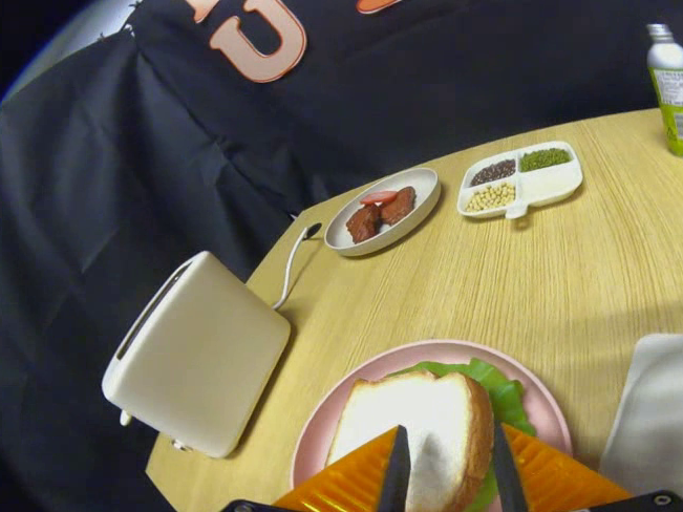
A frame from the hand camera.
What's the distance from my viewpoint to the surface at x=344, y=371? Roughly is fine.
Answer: approximately 32 centimeters
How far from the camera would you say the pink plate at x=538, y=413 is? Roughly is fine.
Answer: approximately 15 centimeters
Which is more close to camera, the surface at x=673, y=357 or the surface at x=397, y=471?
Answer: the surface at x=397, y=471
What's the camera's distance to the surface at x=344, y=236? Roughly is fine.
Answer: approximately 56 centimeters
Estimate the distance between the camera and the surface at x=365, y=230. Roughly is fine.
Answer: approximately 48 centimeters
